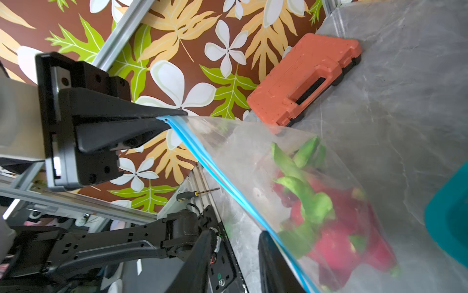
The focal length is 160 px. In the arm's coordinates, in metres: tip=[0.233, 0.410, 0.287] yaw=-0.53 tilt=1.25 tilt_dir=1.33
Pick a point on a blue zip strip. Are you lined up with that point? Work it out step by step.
Blue zip strip: at (176, 122)
Spot straight below the gripper: (344, 272)
Gap right in the image ≈ -0.026 m
Gap up in the image ≈ 0.075 m
Image right, in the arm's axes = (cos(yaw), sin(yaw)) = (cos(-0.53), sin(-0.53)) = (0.863, -0.506)
Image up, in the arm's axes = (-sin(yaw), cos(yaw)) = (0.506, 0.863)
Move = gap right × image right + gap up × image up = -0.026 × (0.863, -0.506) + 0.075 × (0.506, 0.863) = (0.016, 0.078) m
Goal = tip + move = (0.233, 0.410) + (0.016, 0.078) = (0.249, 0.488) m
Length of the move = √(0.016² + 0.078²) = 0.080 m
Lined up (within 0.02 m)? 0.080 ≥ 0.02, so no
